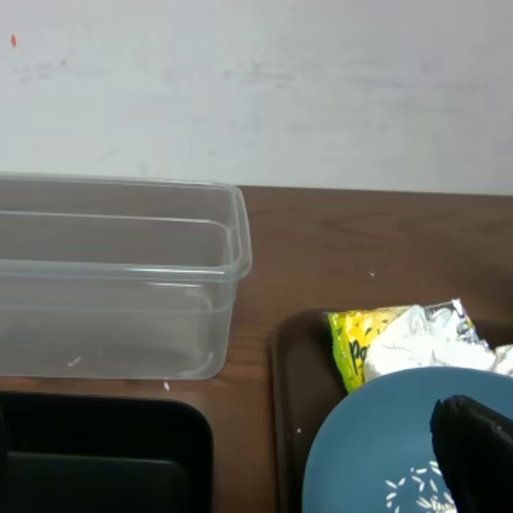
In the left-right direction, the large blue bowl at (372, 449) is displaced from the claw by 9 cm right.
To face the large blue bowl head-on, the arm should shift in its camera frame down.
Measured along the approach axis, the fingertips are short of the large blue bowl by 11 cm.
